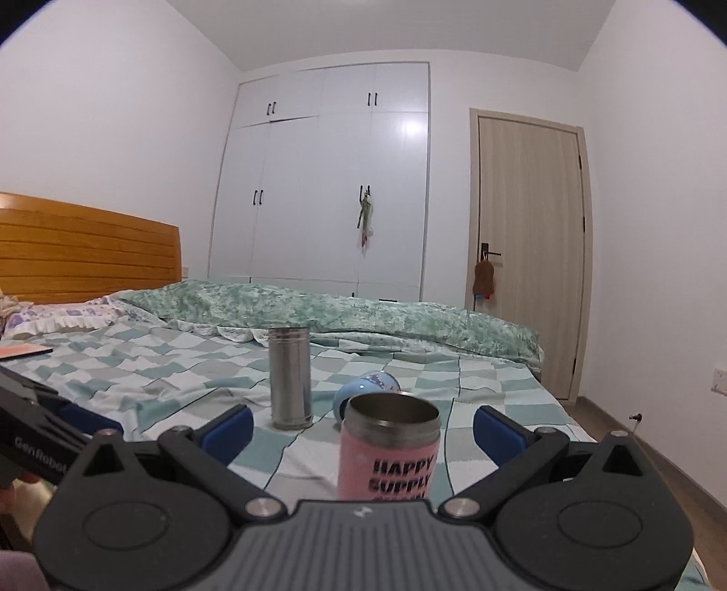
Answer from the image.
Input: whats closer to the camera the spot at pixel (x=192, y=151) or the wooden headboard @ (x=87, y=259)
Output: The wooden headboard @ (x=87, y=259).
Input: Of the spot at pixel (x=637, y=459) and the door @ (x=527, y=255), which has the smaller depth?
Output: The spot at pixel (x=637, y=459) sits closer.
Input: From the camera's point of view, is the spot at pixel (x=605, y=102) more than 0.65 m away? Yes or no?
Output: Yes
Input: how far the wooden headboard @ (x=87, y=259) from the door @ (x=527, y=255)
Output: Roughly 2.57 m.
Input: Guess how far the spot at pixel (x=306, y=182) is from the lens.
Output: Its depth is about 2.24 m.
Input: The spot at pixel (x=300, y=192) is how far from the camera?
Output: Looks like 2.25 m.
